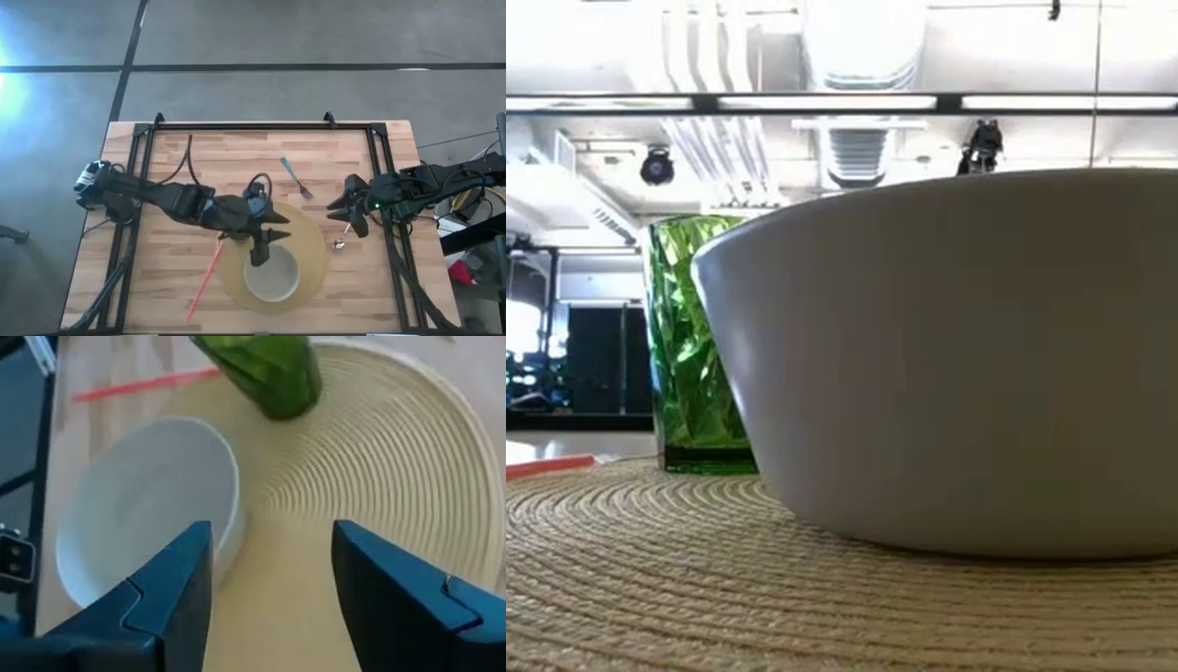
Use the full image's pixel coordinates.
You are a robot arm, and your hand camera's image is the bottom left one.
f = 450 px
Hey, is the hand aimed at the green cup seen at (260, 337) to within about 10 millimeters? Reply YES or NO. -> NO.
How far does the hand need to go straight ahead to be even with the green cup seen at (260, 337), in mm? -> The fingertips would draw level with the green cup seen at (260, 337) after a forward move of 234 millimeters.
